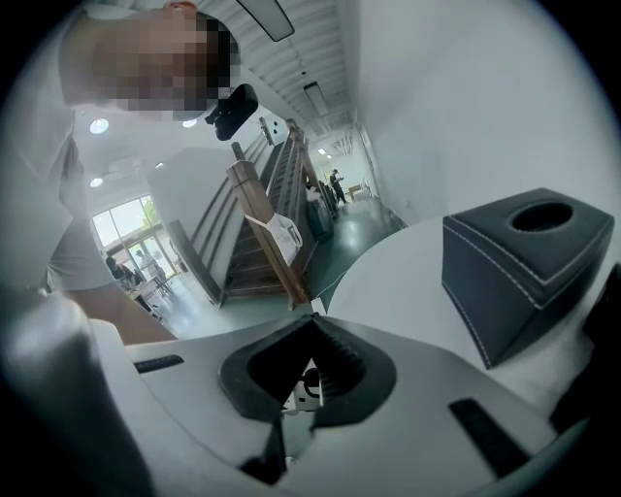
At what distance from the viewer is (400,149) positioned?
1140 mm

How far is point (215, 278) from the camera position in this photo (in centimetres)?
185.7

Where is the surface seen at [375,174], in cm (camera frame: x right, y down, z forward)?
(139.9, -159.4, 298.7)

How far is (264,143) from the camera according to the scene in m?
4.00

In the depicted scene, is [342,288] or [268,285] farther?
[268,285]

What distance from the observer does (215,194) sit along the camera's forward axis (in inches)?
85.51

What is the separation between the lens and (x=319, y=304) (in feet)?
3.92

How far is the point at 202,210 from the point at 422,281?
259.2 cm

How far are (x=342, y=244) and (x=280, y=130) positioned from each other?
5.97 meters

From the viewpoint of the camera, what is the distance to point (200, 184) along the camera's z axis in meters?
1.93

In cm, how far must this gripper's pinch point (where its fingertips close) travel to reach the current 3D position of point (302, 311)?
125.6

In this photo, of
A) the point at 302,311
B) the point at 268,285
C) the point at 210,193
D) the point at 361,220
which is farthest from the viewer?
the point at 361,220

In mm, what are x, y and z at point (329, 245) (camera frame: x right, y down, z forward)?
(257, 4, 2279)

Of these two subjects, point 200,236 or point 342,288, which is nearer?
point 342,288

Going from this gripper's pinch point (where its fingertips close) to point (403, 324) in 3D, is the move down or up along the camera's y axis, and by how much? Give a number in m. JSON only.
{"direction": "down", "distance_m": 0.040}

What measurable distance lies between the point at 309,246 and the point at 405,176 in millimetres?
1490

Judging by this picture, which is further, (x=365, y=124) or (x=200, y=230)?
(x=365, y=124)

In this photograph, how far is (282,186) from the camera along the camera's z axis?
1.54m

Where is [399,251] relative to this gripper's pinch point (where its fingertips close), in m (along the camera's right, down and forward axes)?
(0.180, -0.039, 0.163)

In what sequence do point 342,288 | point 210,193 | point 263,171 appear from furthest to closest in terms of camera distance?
point 263,171 > point 210,193 > point 342,288

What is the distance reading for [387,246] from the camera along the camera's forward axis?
30.2 centimetres

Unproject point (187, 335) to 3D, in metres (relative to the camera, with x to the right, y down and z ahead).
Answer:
(-1.662, 1.204, 1.409)

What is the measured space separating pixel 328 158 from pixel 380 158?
364.1 centimetres

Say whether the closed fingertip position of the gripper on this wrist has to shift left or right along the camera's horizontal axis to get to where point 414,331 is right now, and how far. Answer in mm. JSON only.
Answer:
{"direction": "right", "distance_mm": 119}

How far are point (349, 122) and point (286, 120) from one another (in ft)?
7.06

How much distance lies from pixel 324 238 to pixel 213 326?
201.4 cm

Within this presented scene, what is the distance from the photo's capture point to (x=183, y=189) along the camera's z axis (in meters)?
1.65
